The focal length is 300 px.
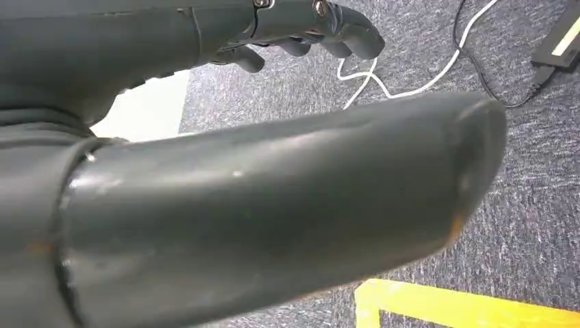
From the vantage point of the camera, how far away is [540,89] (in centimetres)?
45.9

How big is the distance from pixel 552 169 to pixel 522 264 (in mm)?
145

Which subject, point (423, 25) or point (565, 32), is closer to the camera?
point (565, 32)

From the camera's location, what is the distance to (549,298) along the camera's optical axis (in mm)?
397

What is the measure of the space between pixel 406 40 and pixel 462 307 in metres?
0.538

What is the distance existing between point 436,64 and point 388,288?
0.446 meters

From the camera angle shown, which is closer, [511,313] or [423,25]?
[511,313]

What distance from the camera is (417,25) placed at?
0.638 metres

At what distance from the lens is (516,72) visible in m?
0.493

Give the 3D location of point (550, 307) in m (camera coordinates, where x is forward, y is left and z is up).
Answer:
(0.395, -0.343, -0.186)

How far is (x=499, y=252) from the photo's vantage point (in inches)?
17.57

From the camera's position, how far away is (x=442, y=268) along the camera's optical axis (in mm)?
493

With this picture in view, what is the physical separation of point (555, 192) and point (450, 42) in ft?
1.108

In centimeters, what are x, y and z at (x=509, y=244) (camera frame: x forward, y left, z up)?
(44.1, -32.1, -11.3)

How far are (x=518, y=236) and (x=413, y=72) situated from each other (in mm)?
364

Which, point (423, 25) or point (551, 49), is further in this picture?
point (423, 25)

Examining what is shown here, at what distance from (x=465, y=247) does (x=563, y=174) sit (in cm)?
17.2

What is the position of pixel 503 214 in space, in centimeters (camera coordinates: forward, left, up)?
(45.4, -32.1, -7.0)

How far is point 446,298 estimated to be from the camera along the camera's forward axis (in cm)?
47.7

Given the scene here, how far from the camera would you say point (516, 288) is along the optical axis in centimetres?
42.2

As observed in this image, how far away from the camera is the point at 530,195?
1.433 ft
